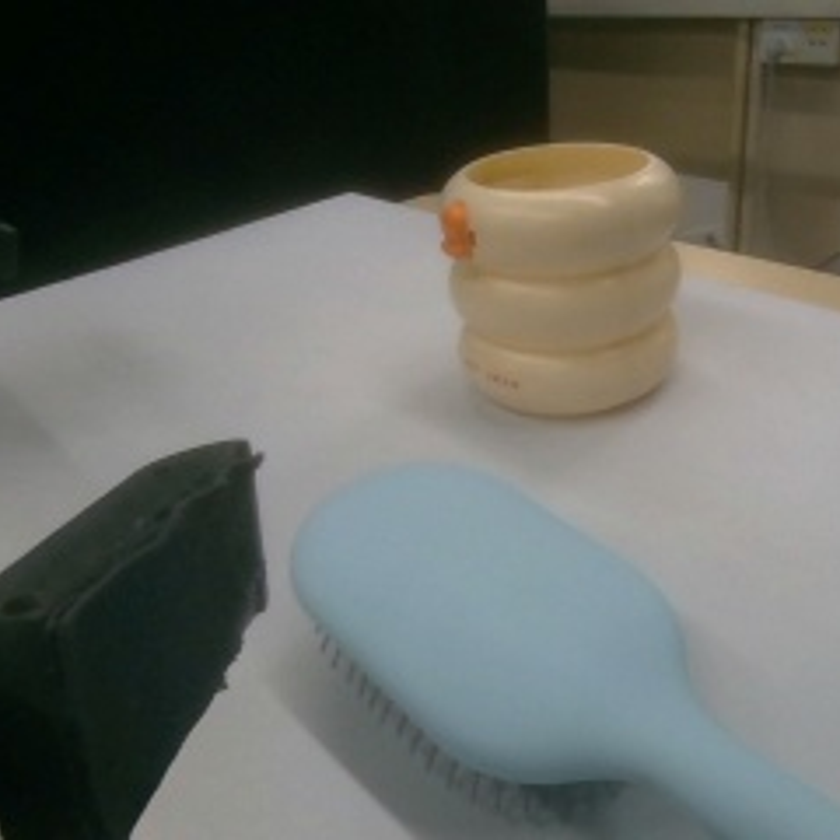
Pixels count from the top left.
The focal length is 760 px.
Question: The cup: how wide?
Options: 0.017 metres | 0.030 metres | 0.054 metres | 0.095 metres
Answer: 0.095 metres

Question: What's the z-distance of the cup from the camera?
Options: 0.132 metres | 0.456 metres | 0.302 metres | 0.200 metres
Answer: 0.302 metres

